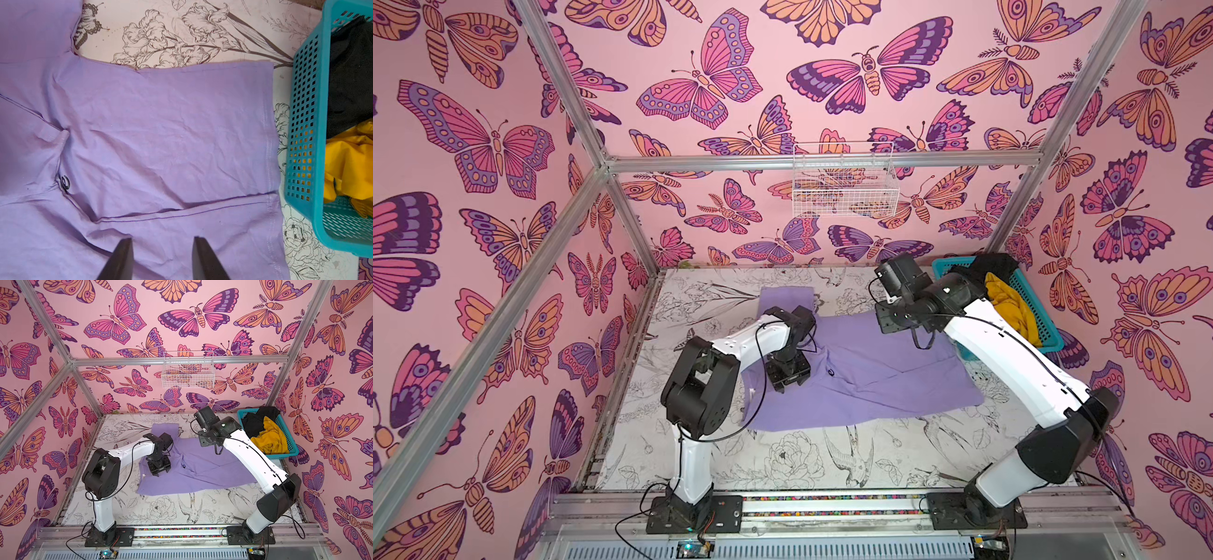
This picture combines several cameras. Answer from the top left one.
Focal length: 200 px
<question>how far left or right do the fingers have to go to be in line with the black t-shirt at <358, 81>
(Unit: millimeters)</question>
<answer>I need to move sideways to line up with the black t-shirt at <358, 81>, and the move is 293mm right.</answer>
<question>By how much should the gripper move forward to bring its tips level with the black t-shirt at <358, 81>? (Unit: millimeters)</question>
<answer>In the pointing direction, the distance still to close between the jaws and the black t-shirt at <358, 81> is 243mm.</answer>
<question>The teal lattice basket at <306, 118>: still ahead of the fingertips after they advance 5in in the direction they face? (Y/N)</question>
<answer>Y</answer>
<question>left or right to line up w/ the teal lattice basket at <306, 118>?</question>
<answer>For alignment with the teal lattice basket at <306, 118>, the direction of travel is right.</answer>
